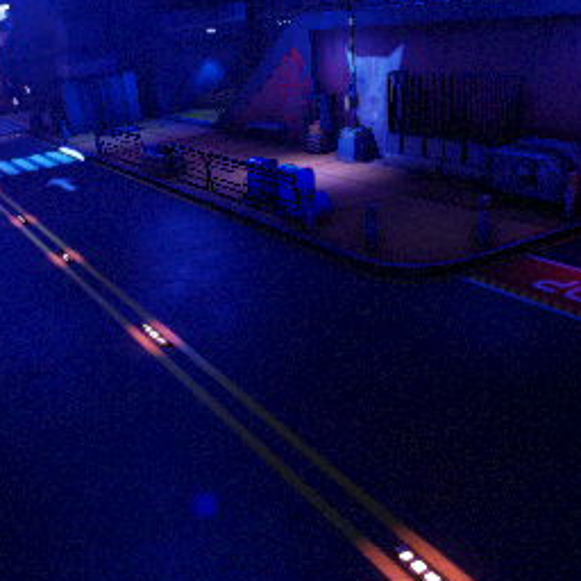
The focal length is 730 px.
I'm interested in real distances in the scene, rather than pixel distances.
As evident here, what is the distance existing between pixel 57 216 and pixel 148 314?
382 inches

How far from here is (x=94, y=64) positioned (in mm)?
37432

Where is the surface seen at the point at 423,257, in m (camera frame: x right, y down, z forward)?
(2.61, -0.68, 15.76)

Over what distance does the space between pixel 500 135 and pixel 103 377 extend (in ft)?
44.1

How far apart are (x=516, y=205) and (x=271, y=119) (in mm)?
13771

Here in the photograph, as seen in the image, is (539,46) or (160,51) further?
(160,51)

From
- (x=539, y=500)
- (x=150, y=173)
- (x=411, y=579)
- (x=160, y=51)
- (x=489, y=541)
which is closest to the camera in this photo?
(x=411, y=579)

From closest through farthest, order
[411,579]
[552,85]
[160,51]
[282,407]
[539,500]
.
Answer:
[411,579] → [539,500] → [282,407] → [552,85] → [160,51]

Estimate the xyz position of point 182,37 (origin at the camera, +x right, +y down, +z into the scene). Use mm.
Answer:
(-6080, -13763, 39218)

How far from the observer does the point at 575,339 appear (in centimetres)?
1233

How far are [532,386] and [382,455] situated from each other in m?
2.73

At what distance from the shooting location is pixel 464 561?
7831mm

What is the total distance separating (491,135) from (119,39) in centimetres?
2545

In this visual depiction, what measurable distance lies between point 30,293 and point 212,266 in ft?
14.0

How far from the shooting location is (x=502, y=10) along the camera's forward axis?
62.9 ft

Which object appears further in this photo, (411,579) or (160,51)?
(160,51)

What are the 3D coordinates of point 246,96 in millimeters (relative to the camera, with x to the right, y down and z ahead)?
(-2083, -8233, 31006)

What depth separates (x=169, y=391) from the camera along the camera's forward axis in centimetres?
1148

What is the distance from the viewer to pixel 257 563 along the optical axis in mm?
7852

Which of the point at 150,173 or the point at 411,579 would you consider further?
the point at 150,173

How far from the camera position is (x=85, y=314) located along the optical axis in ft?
48.4

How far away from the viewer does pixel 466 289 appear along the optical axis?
14.5 metres

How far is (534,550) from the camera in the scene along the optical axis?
796 cm
